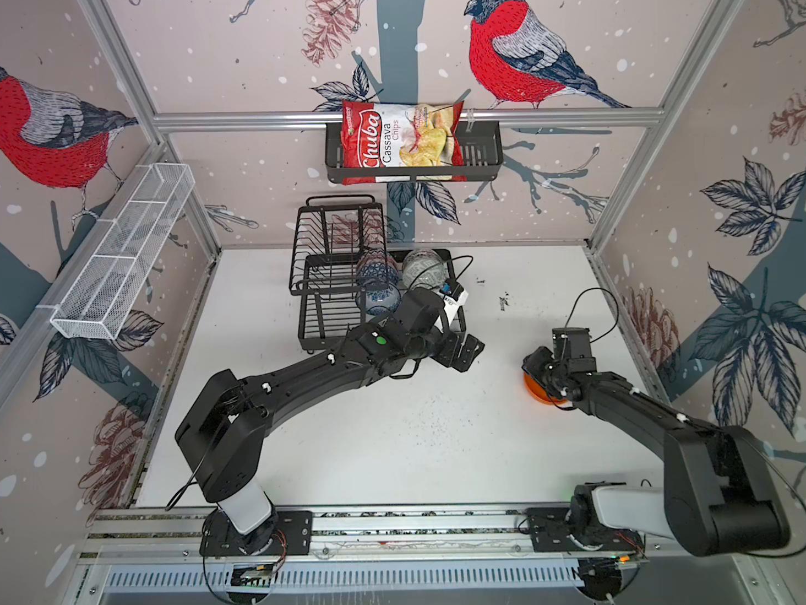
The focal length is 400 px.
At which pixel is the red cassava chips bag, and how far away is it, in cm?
(375, 134), 90.5 cm
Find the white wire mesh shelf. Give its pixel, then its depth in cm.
(103, 292), 73.0 cm
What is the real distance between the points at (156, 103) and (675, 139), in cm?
125.2
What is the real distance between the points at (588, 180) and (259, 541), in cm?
115.0
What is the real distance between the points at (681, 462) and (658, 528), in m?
0.133
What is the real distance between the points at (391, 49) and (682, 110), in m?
0.691
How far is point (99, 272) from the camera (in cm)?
75.0
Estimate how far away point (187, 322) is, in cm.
112.9
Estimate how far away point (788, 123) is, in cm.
66.7
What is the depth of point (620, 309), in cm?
114.7
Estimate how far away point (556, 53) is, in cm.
89.0
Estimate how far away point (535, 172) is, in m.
1.122
